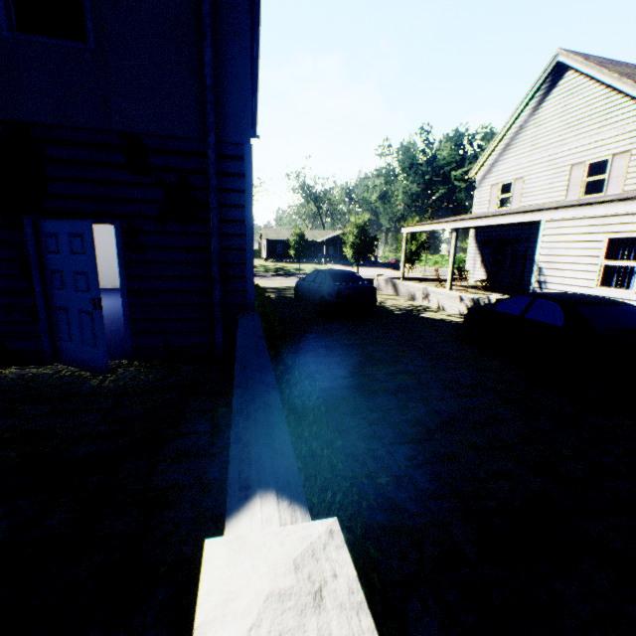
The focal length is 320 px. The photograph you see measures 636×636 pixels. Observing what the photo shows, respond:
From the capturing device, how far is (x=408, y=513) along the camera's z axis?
9.86ft

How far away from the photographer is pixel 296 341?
8.49 metres

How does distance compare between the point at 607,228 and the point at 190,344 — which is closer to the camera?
the point at 190,344

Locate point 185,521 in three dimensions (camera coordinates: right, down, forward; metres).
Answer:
(-0.94, 1.44, 2.26)

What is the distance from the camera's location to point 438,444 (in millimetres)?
4094

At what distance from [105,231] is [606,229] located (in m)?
17.7

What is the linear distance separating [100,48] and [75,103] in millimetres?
828

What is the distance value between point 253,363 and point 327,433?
1.22m

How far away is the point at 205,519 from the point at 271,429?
99cm

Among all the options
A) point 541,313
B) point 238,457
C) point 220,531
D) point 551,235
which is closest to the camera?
point 238,457

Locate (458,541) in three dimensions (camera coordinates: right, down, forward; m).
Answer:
(1.21, 1.92, 2.73)

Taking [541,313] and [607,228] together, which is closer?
[541,313]

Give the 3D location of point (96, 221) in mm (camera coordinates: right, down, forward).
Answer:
(-3308, -1450, 4758)

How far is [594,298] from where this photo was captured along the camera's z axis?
6207mm

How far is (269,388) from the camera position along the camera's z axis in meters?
2.56

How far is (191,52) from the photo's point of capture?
4.60 metres

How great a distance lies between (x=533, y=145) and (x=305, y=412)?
20.2 m

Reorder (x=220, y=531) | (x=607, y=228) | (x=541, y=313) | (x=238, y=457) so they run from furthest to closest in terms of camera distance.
(x=607, y=228), (x=541, y=313), (x=220, y=531), (x=238, y=457)

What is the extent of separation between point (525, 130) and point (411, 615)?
22.0 metres

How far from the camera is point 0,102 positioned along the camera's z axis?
167 inches

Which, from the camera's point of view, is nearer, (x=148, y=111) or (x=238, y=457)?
(x=238, y=457)

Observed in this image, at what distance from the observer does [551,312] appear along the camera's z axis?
20.6ft

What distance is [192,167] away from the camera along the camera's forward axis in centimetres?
491
